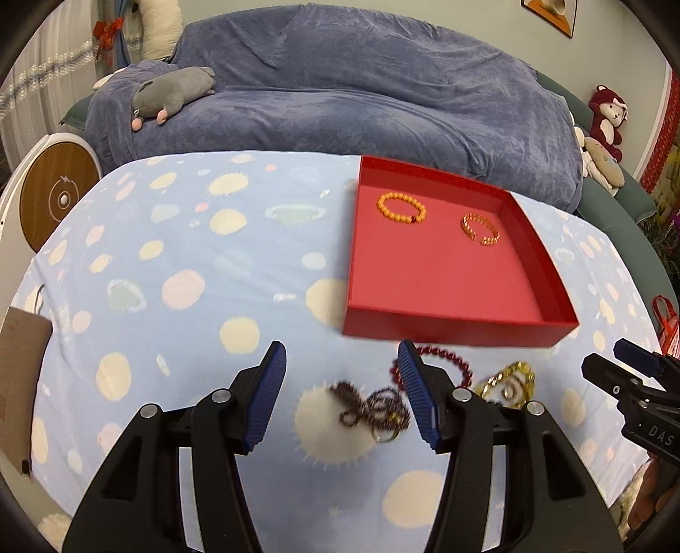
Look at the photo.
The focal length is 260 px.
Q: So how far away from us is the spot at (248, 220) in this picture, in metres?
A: 0.292
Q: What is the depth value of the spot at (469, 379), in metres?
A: 0.192
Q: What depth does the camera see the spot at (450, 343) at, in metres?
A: 0.210
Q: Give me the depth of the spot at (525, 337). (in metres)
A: 0.195
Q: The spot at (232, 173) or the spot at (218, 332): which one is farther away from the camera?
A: spot at (232, 173)
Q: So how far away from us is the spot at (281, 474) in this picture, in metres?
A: 0.137
